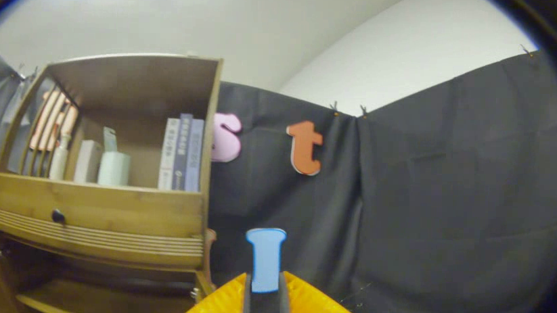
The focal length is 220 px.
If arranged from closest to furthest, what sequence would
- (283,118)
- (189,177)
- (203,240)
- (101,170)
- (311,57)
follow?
(203,240) → (101,170) → (189,177) → (283,118) → (311,57)

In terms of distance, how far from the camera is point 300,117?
111.0 cm

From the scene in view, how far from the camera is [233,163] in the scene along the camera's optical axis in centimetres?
84.8

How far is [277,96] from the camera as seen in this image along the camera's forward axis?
1131mm

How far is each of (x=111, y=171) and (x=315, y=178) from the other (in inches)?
31.85

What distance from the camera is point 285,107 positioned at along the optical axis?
43.50 inches

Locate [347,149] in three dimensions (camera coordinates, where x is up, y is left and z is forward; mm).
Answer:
(51, -364, 1106)

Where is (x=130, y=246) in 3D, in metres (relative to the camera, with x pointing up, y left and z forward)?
(-0.162, 0.244, 0.268)

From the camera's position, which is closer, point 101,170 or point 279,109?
point 101,170

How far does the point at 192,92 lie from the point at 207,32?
1.602m

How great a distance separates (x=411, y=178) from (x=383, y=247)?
33.8 centimetres

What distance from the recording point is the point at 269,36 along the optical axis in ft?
5.994

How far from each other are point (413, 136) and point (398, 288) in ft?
2.306

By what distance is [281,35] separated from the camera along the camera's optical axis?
5.964 feet

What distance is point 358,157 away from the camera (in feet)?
3.559

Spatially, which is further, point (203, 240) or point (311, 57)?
point (311, 57)

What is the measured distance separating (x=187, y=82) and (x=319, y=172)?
0.713m

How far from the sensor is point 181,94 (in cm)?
60.6

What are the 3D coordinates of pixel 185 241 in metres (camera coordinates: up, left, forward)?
(-0.159, 0.156, 0.315)

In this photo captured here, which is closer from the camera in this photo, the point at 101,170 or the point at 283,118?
the point at 101,170

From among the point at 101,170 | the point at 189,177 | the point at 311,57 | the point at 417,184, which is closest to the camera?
the point at 101,170

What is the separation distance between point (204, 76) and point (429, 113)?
0.879m

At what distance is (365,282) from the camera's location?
2.388 feet
